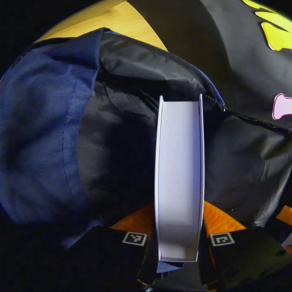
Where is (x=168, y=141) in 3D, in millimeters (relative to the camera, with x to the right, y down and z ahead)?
(19, -5, 105)

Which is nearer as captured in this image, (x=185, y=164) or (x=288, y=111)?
(x=185, y=164)

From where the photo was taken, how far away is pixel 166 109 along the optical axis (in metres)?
0.11

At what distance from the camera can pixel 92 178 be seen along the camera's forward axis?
0.14 m

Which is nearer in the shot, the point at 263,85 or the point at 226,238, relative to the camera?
the point at 226,238

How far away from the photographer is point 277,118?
343mm

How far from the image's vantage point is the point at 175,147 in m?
0.10

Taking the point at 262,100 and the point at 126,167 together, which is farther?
the point at 262,100

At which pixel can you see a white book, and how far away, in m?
[179, 178], 0.096 m

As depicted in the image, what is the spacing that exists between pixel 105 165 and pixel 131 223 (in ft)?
0.27

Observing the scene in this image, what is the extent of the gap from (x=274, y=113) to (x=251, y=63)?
30.5 cm

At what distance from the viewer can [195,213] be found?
0.278 ft

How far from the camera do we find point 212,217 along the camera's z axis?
8.7 cm

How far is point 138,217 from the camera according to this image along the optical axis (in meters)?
0.10

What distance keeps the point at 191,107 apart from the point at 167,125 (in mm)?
30

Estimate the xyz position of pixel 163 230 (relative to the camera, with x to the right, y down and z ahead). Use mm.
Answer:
(9, 81, 88)

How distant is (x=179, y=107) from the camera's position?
0.362 feet

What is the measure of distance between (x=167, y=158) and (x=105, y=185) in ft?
0.30
